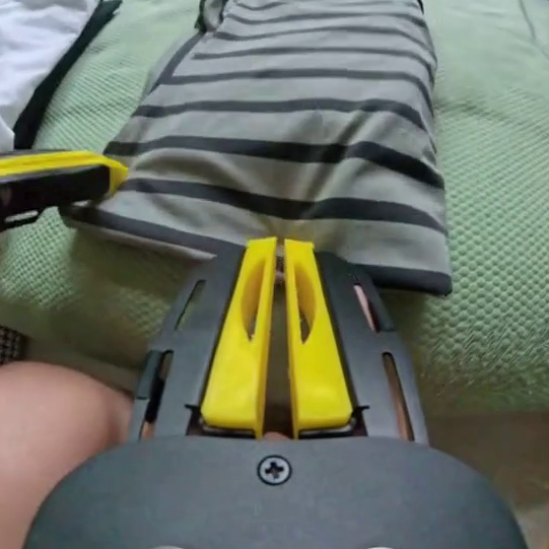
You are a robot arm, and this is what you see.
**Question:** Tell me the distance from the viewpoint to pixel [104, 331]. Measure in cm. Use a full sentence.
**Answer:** Pixel [104, 331] is at a depth of 18.8 centimeters.

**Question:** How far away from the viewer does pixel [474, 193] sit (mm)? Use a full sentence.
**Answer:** From where the picture was taken, pixel [474, 193] is about 162 millimeters away.

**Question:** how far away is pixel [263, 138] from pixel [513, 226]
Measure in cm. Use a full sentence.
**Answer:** The segment joining pixel [513, 226] and pixel [263, 138] has a length of 18.2 centimeters.

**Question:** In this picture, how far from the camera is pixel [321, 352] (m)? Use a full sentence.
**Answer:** From the viewpoint of this photo, pixel [321, 352] is 0.076 meters away.

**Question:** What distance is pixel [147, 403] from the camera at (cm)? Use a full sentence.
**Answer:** The estimated depth of pixel [147, 403] from the camera is 6.5 centimeters.

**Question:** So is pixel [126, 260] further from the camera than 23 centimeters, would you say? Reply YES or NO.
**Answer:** NO

